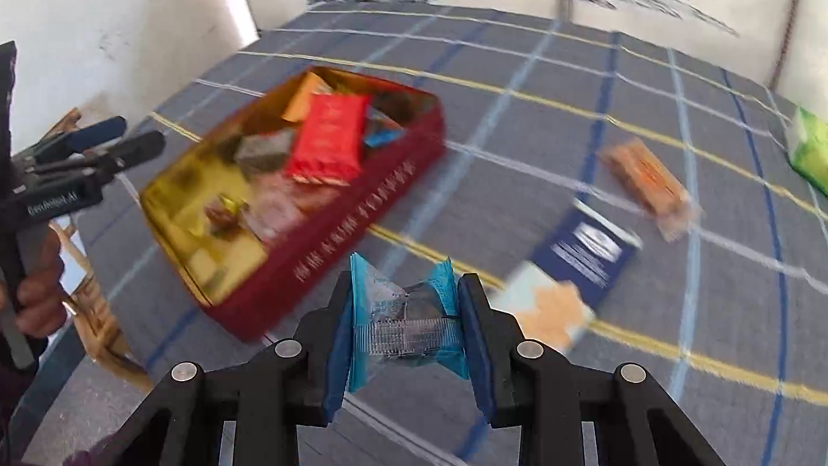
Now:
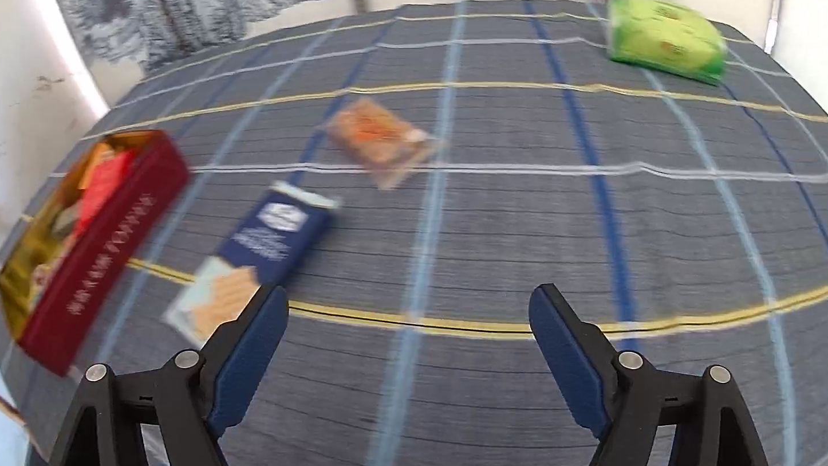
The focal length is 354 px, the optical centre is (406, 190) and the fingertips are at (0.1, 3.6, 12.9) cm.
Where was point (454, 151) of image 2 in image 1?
[702, 218]
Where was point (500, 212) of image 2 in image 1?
[731, 282]
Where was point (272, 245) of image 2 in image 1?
[593, 269]
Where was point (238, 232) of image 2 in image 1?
[554, 244]
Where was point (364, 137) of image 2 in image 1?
[648, 182]
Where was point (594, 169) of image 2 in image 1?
[780, 266]
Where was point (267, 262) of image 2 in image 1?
[590, 285]
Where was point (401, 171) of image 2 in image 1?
[676, 226]
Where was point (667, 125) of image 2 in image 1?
[818, 242]
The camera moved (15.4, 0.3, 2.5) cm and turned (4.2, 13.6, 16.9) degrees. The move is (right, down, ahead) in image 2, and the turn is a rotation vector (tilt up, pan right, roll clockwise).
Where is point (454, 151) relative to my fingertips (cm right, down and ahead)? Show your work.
Same point in image 1: (702, 218)
Lens distortion: too large to triangulate
Depth by eye ≈ 24.3 cm
Right of the camera = (x - centre x) · depth / focal length = (454 - 406) · 24.3 / 354 = 3.3 cm
Down from the camera = (y - centre y) · depth / focal length = (151 - 190) · 24.3 / 354 = -2.7 cm
From the fingertips = (right, down, depth) - fingertips = (3.3, -2.7, 24.3) - (0.1, 3.6, 12.9) = (3.2, -6.3, 11.4) cm
Between the fingers? no
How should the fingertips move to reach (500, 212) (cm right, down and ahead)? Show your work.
Same point in image 1: (731, 282)
Lens distortion: too large to triangulate
Depth by eye ≈ 19.8 cm
Right of the camera ≈ 5.4 cm
Down from the camera ≈ 1.3 cm
From the fingertips = (right, down, depth) - fingertips = (5.4, 1.3, 19.8) - (0.1, 3.6, 12.9) = (5.3, -2.3, 6.9) cm
Between the fingers? no
